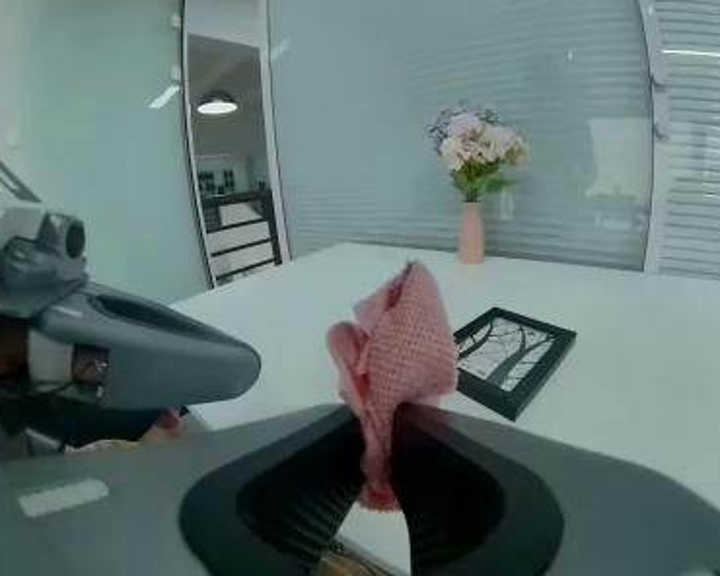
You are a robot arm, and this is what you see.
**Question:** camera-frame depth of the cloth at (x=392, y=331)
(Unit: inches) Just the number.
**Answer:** 4.2

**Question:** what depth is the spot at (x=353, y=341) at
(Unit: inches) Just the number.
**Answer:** 4.5

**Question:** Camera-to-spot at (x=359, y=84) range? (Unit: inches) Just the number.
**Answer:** 26.9

